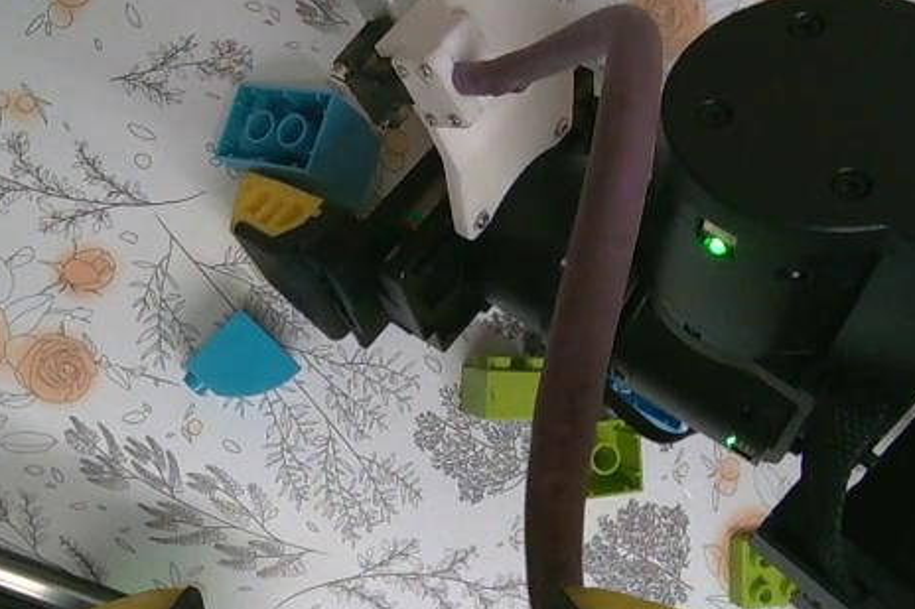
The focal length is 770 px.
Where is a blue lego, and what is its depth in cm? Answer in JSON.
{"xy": [300, 135], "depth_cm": 29.3}
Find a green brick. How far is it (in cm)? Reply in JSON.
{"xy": [756, 586], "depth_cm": 34.5}
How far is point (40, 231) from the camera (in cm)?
29.5
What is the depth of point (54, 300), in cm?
29.6
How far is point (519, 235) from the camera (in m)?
0.227
